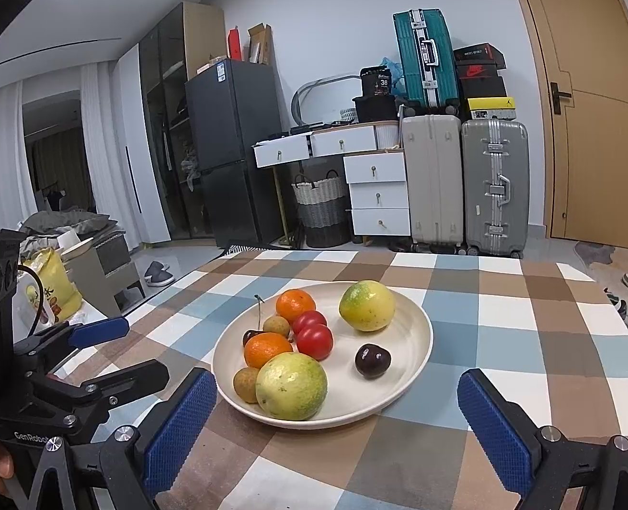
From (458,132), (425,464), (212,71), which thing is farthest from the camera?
(212,71)

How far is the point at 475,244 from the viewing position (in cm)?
157.8

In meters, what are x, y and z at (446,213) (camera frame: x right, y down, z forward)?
(0.791, -0.269, 1.643)

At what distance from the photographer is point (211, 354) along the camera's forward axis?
0.33 m

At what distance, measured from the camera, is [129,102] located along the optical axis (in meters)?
2.82

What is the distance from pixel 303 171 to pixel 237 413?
2.33 metres

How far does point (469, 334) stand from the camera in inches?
10.82

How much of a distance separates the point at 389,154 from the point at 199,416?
1784 mm

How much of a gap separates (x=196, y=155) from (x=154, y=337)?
8.073ft

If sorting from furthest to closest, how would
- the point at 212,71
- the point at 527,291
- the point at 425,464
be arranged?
the point at 212,71 → the point at 527,291 → the point at 425,464

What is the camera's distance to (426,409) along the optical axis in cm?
20.1

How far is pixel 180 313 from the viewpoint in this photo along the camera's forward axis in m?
0.44

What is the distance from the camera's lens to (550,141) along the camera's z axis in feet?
4.91

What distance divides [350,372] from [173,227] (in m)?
3.48

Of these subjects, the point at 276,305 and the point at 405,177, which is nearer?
the point at 276,305

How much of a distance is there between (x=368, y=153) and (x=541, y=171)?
1.31 meters

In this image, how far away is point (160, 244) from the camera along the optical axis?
3.50 metres

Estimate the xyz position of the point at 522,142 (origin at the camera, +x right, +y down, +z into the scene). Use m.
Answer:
(1.092, -0.652, 1.209)

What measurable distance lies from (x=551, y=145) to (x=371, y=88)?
1.35 m

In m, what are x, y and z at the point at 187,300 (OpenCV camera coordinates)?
(-0.231, 0.076, 0.494)

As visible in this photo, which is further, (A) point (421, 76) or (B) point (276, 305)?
(A) point (421, 76)

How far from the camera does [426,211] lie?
5.593 feet

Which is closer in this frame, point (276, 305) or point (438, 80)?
point (276, 305)
